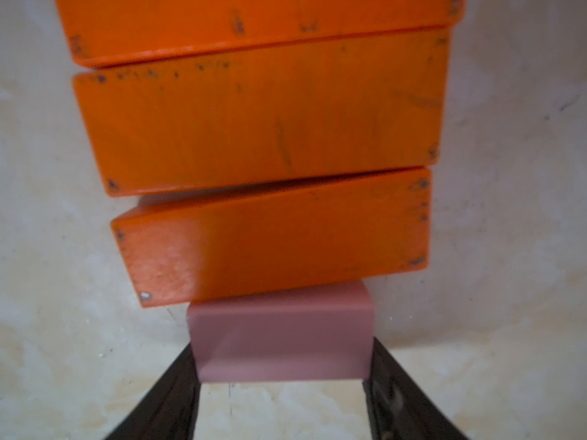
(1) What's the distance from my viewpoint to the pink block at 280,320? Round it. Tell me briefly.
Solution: Approximately 8 cm.
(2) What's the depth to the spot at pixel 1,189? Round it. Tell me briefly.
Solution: Its depth is about 7 cm.
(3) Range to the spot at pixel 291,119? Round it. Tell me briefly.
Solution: That's 6 cm.
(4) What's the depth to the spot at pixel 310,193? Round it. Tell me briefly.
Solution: I'd say 7 cm.
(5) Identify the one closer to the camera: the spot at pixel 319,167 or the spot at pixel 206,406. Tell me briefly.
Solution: The spot at pixel 319,167.
